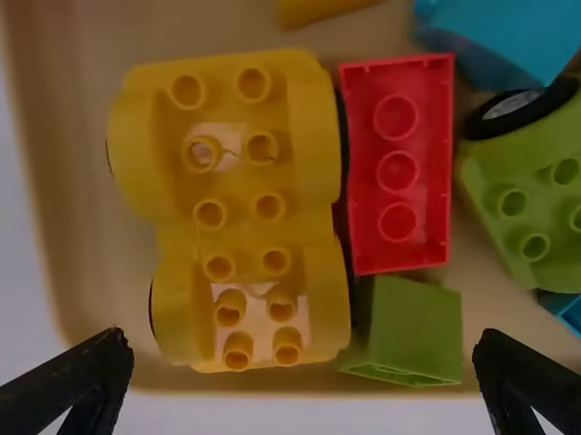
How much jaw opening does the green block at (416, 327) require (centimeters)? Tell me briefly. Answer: The green block at (416, 327) is approximately 3.3 centimeters in width.
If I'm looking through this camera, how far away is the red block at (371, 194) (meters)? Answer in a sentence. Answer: The red block at (371, 194) appears at a camera distance of 0.110 meters.
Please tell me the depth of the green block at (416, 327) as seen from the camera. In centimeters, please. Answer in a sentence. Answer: Looking through the camera, the green block at (416, 327) is about 11.3 centimeters away.
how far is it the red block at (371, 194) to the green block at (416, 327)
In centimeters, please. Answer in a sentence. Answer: Measured in 3D, the distance from the red block at (371, 194) to the green block at (416, 327) is 4.5 centimeters.
